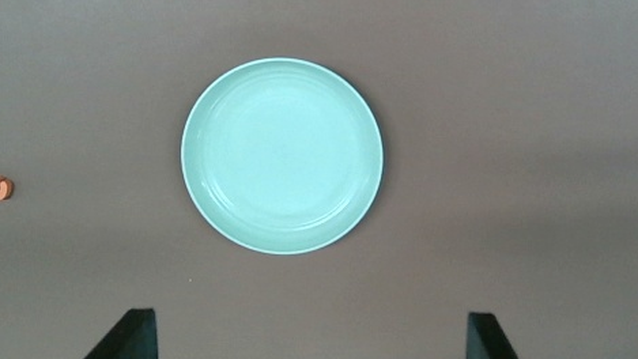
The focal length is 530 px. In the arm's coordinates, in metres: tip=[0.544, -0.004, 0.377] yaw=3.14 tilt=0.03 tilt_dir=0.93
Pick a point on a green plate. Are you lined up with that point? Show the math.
Green plate: at (283, 154)
Spot straight below the gripper: (344, 139)
Gap right in the image: about -0.062 m
Gap up in the image: about -0.015 m
Image right, in the arm's axes = (cos(yaw), sin(yaw)) = (cos(3.14), sin(3.14)) = (-1.000, 0.002)
Image up, in the arm's axes = (-sin(yaw), cos(yaw)) = (-0.002, -1.000)
Move = gap right * image right + gap up * image up = -0.062 * (-1.000, 0.002) + (-0.015) * (-0.002, -1.000) = (0.062, 0.015) m
New position = tip + move = (0.544, -0.004) + (0.062, 0.015) = (0.606, 0.011) m
Distance to move = sqrt(0.062^2 + 0.015^2) = 0.064 m
Lined up (within 0.02 m)? 0.064 >= 0.02, so no
